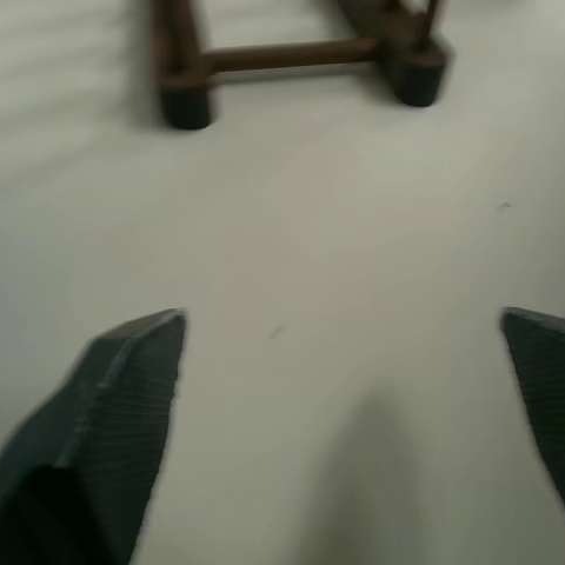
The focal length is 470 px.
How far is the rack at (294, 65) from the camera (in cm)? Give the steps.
Physical span ≈ 12.7 cm
Edge pixels: (153, 65), (447, 65)
Span in pixels = 447 - 153 = 294 px
Depth = focal length × physical span / span in pixels = 470 × 12.7 / 294 = 20.3 cm
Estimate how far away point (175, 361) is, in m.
0.094
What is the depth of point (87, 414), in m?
0.061
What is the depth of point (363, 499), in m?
0.113
